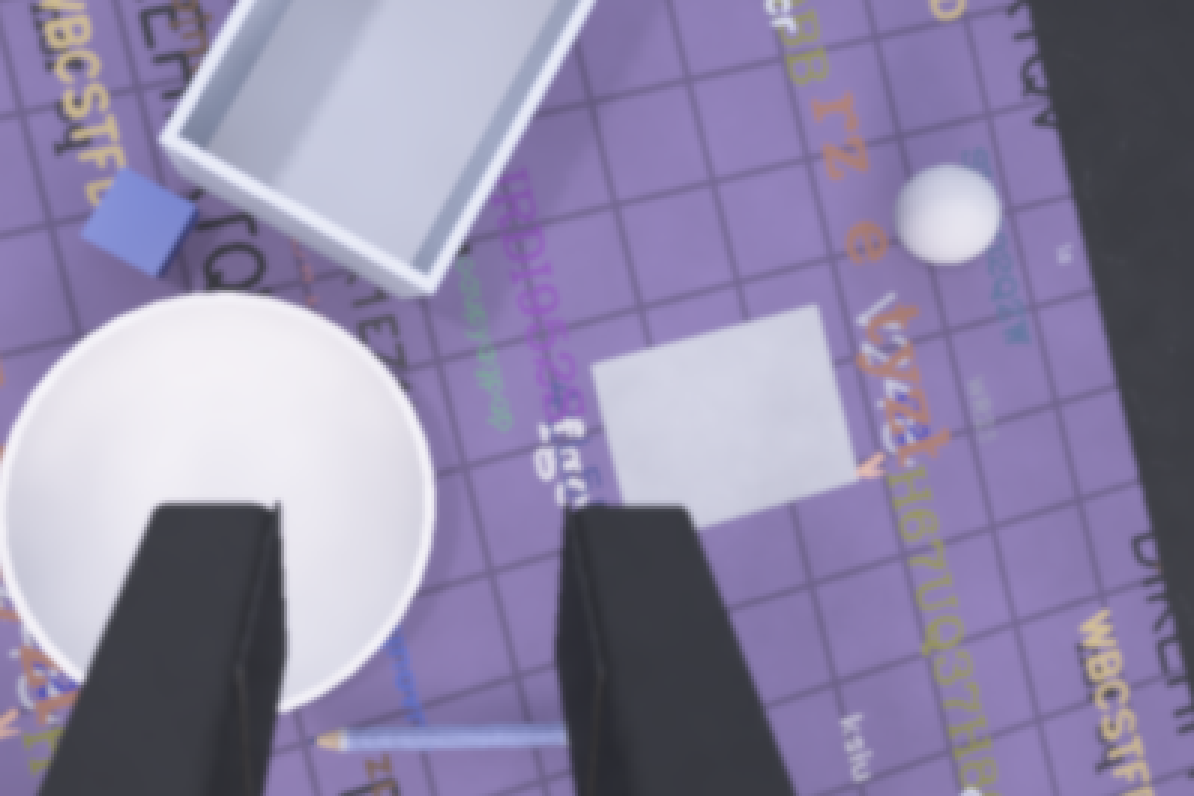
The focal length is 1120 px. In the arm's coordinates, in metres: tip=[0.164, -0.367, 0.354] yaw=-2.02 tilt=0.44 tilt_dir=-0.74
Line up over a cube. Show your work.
Cube: pixel (142, 222)
Going straight down, the gripper lands at: (310, 387)
Error right in the image ≈ -0.060 m
Error up in the image ≈ 0.059 m
Image right, in the arm's axes = (cos(yaw), sin(yaw)) = (cos(-2.02), sin(-2.02)) = (-0.434, -0.901)
Image up, in the arm's axes = (-sin(yaw), cos(yaw)) = (0.901, -0.434)
Move = error right · image right + error up · image up = -0.060 · (-0.434, -0.901) + 0.059 · (0.901, -0.434) = (0.079, 0.028) m
Goal = tip + move = (0.164, -0.367) + (0.079, 0.028) = (0.243, -0.339) m
Length of the move = √(0.079² + 0.028²) = 0.084 m
Already lined up (within 0.02 m)? 0.084 ≥ 0.02, so no
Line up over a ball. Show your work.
Ball: pixel (947, 213)
Going straight down, the gripper lands at: (310, 387)
Error right in the image ≈ 0.242 m
Error up in the image ≈ 0.069 m
Image right, in the arm's axes = (cos(yaw), sin(yaw)) = (cos(-2.02), sin(-2.02)) = (-0.434, -0.901)
Image up, in the arm's axes = (-sin(yaw), cos(yaw)) = (0.901, -0.434)
Move = error right · image right + error up · image up = 0.242 · (-0.434, -0.901) + 0.069 · (0.901, -0.434) = (-0.043, -0.248) m
Goal = tip + move = (0.164, -0.367) + (-0.043, -0.248) = (0.121, -0.615) m
Length of the move = √((-0.043)² + (-0.248)²) = 0.252 m
Already lined up (within 0.02 m)? 0.252 ≥ 0.02, so no
